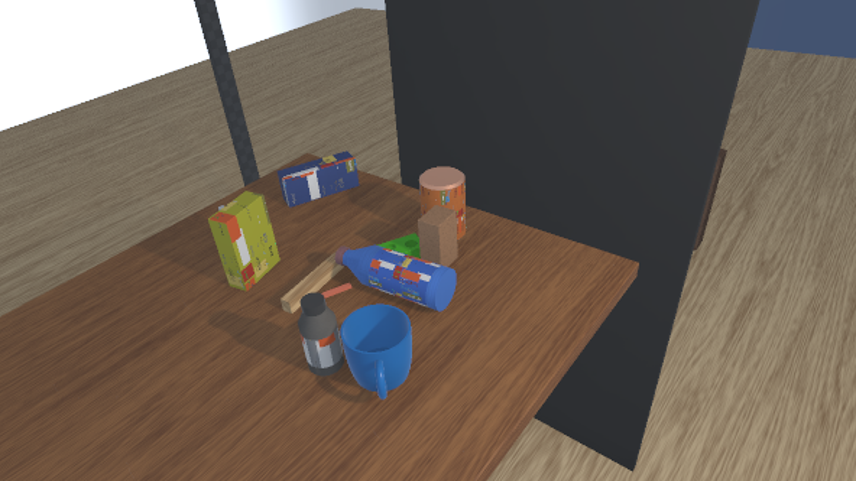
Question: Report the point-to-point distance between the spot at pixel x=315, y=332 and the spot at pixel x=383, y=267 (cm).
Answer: about 16.8 cm

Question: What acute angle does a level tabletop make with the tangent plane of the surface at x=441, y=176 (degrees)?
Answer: about 0°

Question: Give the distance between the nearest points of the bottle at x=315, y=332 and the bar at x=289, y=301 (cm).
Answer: about 9.3 cm

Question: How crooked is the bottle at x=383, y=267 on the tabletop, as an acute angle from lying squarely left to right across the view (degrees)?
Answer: about 30°

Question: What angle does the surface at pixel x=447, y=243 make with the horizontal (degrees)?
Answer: about 90°

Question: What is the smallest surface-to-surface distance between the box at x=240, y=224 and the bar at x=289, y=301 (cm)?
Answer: about 8.1 cm

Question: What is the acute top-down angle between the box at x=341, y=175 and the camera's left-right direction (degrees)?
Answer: about 29°

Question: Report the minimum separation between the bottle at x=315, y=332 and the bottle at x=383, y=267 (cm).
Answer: about 11.3 cm

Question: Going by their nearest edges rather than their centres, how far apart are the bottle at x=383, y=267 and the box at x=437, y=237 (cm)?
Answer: about 3.1 cm

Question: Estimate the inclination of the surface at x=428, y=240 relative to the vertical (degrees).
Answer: about 0°

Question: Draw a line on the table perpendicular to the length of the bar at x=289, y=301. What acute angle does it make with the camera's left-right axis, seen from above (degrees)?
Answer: about 33°

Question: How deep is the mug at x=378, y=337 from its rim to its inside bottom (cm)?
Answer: about 6.9 cm

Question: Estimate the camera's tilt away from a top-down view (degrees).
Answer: about 55°

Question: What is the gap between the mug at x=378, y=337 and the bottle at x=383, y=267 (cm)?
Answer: about 7.1 cm

